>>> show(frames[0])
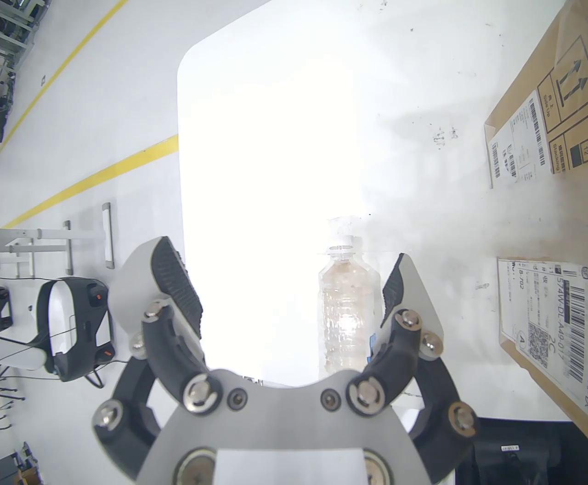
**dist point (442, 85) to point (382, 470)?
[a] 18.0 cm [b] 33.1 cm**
[b] 33.1 cm

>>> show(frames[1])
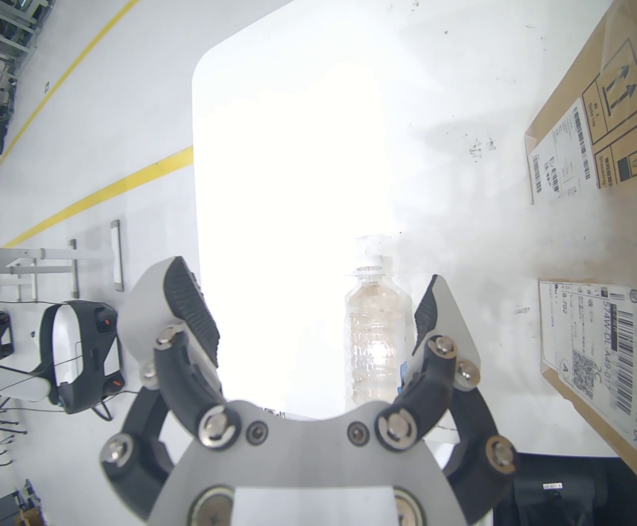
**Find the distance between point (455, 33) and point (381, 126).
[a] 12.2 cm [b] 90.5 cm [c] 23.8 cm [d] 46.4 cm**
[a] 12.2 cm

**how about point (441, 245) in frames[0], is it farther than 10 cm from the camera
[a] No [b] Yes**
[b] Yes

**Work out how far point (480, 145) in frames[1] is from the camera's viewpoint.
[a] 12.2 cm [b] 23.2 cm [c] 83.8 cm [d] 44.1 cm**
[b] 23.2 cm

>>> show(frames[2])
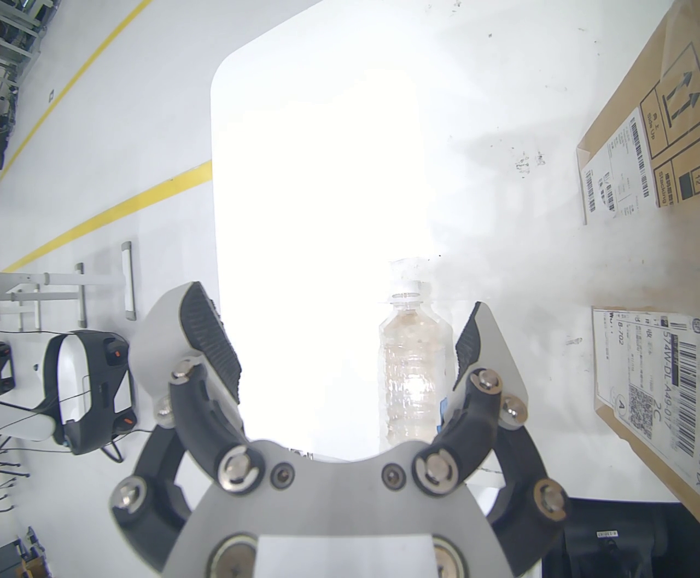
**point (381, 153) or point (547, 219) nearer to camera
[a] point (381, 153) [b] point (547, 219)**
[b] point (547, 219)

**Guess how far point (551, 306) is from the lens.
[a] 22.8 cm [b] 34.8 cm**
[a] 22.8 cm

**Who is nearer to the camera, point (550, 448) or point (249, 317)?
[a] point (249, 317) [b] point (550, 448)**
[b] point (550, 448)

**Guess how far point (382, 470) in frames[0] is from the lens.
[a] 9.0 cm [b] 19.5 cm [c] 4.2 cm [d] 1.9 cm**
[c] 4.2 cm

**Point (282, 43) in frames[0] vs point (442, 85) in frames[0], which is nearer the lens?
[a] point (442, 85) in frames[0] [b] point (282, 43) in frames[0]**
[a] point (442, 85) in frames[0]

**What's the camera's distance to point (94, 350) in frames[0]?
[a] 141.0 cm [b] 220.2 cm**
[a] 141.0 cm

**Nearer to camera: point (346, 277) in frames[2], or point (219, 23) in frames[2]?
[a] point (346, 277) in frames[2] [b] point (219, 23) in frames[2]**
[a] point (346, 277) in frames[2]

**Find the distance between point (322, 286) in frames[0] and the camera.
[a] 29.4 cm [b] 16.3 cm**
[a] 29.4 cm

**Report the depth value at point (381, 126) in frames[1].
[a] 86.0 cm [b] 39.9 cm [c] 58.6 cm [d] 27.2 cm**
[d] 27.2 cm

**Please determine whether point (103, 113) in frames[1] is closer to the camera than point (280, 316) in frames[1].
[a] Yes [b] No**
[b] No

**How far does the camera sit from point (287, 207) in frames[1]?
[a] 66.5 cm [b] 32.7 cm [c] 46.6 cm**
[b] 32.7 cm

